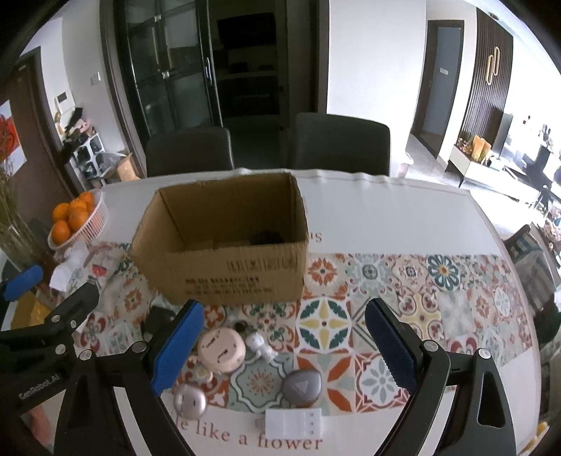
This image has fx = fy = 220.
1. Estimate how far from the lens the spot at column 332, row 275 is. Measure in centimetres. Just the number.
38.2
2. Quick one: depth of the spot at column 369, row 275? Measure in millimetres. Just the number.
378
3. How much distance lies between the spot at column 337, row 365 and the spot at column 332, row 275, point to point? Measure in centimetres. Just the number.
16.1
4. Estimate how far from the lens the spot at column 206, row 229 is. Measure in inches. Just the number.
15.7
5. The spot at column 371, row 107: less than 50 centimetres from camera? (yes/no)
no
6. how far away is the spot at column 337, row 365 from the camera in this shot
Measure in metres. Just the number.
0.279
